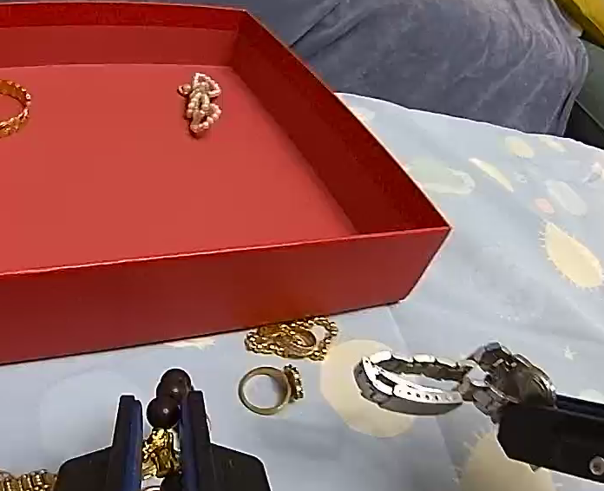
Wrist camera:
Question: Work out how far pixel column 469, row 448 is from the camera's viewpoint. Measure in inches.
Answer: About 8.9 in.

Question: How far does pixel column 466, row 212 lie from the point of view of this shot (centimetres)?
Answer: About 35.7 cm.

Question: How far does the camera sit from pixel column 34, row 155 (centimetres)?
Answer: About 25.9 cm.

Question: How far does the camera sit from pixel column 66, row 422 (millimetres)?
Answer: About 167 mm.

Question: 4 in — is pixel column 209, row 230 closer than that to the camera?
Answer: Nope.

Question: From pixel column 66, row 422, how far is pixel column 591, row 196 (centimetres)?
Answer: About 51.5 cm.

